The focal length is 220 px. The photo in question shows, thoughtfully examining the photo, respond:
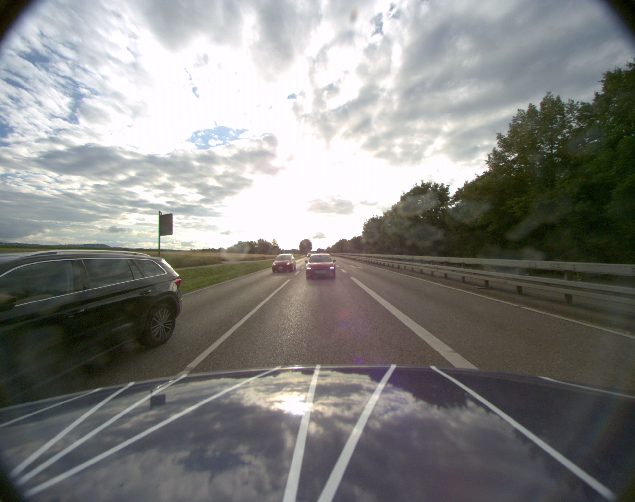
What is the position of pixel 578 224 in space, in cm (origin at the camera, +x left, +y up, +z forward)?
(-1654, 182, 1421)

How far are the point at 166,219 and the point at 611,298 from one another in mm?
14435

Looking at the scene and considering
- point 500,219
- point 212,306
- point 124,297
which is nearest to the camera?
point 124,297

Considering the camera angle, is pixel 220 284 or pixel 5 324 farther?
pixel 220 284

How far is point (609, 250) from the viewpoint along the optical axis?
13.6 m

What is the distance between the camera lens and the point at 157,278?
4.18m

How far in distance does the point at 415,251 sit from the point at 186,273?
4165cm

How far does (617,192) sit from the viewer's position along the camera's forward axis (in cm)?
1109

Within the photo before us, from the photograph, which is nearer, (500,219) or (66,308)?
(66,308)

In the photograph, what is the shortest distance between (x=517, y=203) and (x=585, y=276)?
49.2 feet

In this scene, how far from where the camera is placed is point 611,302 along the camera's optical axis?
172 inches

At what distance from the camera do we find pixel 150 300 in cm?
362

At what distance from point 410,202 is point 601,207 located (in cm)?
2998

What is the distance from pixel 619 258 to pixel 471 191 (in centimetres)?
1036

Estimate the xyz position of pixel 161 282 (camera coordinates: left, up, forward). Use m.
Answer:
(2.95, -0.54, 4.18)

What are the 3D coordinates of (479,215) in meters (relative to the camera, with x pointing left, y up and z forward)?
(-14.70, 3.50, 20.45)

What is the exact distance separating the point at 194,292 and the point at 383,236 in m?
51.1

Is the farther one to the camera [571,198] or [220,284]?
[571,198]

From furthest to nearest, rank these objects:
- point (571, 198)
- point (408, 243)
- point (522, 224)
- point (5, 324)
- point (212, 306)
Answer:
point (408, 243)
point (522, 224)
point (571, 198)
point (212, 306)
point (5, 324)

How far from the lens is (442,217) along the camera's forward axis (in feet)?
111

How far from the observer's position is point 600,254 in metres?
14.7

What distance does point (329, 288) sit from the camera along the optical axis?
32.5 ft

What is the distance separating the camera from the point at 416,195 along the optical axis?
39.5 m
